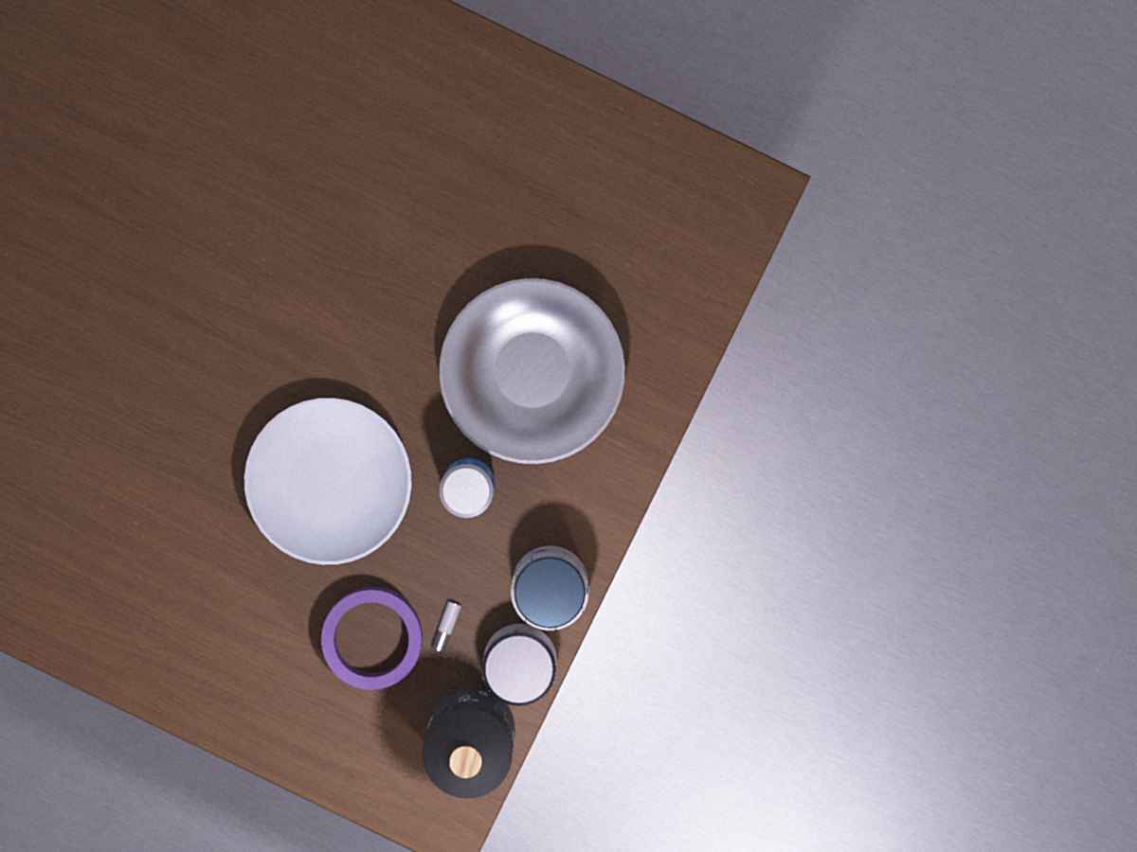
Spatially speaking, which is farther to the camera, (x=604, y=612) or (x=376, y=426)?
(x=604, y=612)

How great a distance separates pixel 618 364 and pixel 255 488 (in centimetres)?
38.7

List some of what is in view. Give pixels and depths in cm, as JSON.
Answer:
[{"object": "jar", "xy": [550, 588], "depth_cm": 495.4}, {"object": "bottle", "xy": [469, 743], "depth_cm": 480.3}]

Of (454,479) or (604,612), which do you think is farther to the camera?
(604,612)

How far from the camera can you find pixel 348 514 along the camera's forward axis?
507.7 centimetres

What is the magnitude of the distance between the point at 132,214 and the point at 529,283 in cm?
41.0

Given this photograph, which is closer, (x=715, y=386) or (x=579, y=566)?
(x=579, y=566)

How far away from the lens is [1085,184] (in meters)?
5.911

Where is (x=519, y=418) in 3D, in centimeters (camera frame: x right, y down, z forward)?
(-4.9, -0.7, 507.2)

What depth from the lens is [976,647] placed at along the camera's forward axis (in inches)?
233.59

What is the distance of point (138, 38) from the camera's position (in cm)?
506.2

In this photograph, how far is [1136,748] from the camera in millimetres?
5938

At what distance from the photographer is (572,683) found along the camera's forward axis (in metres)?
5.935

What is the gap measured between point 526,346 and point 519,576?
0.258 m

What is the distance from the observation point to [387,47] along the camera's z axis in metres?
5.062

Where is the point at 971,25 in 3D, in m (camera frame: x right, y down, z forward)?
(0.475, -0.473, 5.903)

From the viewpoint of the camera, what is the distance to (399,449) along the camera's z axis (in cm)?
504.7

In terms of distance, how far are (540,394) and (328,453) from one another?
0.733ft
